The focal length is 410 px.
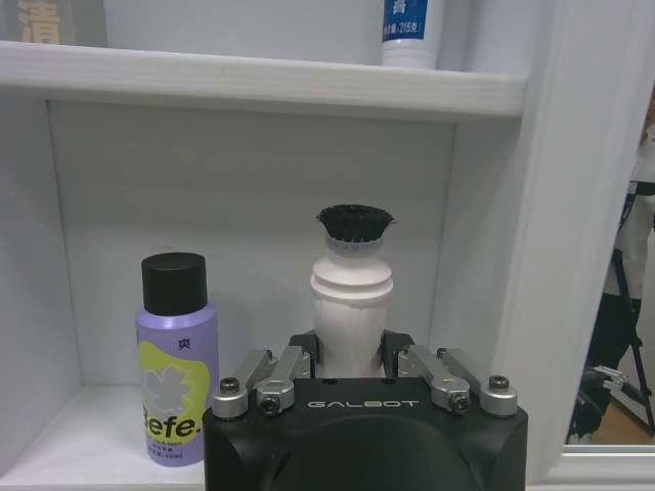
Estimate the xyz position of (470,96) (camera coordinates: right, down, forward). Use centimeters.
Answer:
(6.3, -6.9, 17.9)

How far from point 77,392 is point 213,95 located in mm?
253

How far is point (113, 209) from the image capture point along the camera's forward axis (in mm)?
276

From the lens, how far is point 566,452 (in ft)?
0.724

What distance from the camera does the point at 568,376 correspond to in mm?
196

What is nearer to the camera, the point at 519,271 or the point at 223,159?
the point at 519,271

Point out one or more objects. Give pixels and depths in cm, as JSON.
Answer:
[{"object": "white bottle", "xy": [350, 297], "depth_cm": 17.8}, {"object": "purple bottle", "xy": [175, 358], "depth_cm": 21.8}]

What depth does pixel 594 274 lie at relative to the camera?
183 millimetres

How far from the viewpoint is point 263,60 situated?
0.172 metres

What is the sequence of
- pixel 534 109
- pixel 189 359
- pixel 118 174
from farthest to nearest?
pixel 118 174, pixel 189 359, pixel 534 109

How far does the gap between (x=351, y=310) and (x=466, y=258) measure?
0.098 meters

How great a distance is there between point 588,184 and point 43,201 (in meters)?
0.304

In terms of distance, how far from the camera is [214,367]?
0.773 feet

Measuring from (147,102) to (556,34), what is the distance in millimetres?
188

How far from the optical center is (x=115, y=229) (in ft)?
0.919

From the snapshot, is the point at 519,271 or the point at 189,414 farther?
the point at 189,414

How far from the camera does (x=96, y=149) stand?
265 mm

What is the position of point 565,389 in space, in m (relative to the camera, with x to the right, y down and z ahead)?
(0.117, 0.069, 0.198)
